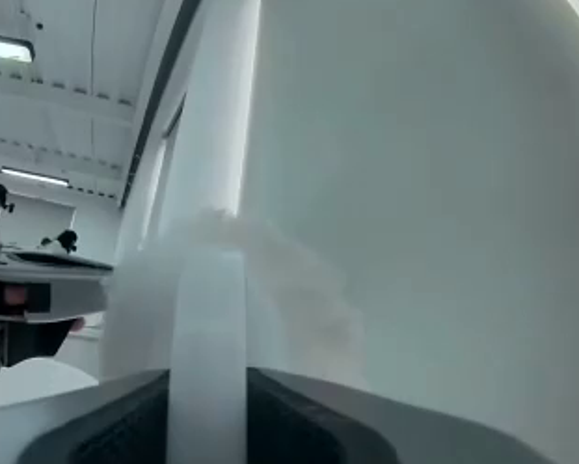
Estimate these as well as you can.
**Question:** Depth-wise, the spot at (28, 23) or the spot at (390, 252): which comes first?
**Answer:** the spot at (390, 252)

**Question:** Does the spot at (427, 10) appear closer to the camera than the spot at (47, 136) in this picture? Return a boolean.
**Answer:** true

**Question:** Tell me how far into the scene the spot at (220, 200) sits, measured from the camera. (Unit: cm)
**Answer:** 75.2 centimetres

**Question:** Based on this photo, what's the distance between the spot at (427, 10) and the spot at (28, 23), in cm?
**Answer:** 252.9 centimetres

